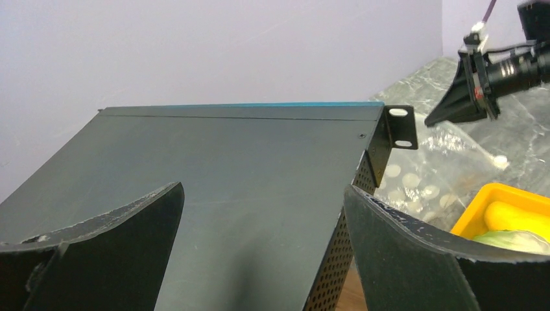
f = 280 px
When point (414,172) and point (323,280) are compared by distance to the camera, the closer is point (323,280).
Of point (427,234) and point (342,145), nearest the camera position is point (427,234).
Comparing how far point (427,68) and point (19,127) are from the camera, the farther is point (427,68).
